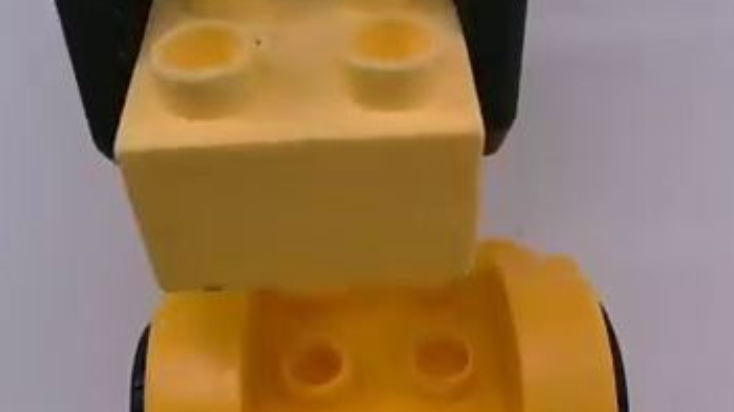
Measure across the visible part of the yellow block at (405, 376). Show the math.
True size ≈ 5.4 cm
Opposite edges: (148, 394), (611, 363)
Apparent size = √((611 - 148)² + (394 - 363)²) = 464 px
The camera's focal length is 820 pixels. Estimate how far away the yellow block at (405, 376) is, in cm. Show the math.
Depth = focal length × true size / apparent size = 820 × 5.4 / 464 = 9.5 cm
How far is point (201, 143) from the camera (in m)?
0.074
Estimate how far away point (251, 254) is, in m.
0.083
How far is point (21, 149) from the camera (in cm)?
17.2
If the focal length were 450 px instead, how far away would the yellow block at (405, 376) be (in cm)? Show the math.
Depth = focal length × true size / apparent size = 450 × 5.4 / 464 = 5.2 cm
